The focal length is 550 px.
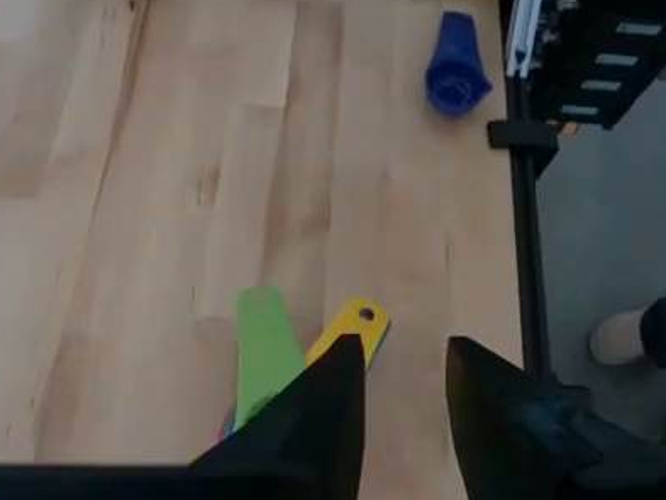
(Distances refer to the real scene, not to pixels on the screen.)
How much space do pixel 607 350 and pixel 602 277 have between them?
7.59 inches

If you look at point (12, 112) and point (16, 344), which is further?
point (12, 112)

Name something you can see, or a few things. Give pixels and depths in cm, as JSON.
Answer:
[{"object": "green handle", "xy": [265, 350], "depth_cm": 33.1}]

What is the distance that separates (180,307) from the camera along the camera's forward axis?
40.9 cm

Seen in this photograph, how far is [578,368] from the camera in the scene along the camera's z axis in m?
1.22

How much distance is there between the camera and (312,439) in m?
0.06

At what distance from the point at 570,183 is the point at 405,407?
3.925 feet

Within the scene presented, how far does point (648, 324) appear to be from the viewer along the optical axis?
110.4 centimetres

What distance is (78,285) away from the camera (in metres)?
0.41

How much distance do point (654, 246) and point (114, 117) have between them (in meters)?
1.31

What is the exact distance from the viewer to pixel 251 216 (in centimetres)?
44.1

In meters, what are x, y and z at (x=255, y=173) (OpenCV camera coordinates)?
(-0.063, -0.062, 0.456)

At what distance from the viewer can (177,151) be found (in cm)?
46.3

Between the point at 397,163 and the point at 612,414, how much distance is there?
40.03 inches

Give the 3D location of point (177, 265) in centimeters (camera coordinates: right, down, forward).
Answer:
(-11.8, 1.2, 42.3)

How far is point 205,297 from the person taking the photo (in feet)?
1.35

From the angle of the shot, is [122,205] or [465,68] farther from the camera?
[465,68]

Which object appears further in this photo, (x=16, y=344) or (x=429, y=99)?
(x=429, y=99)
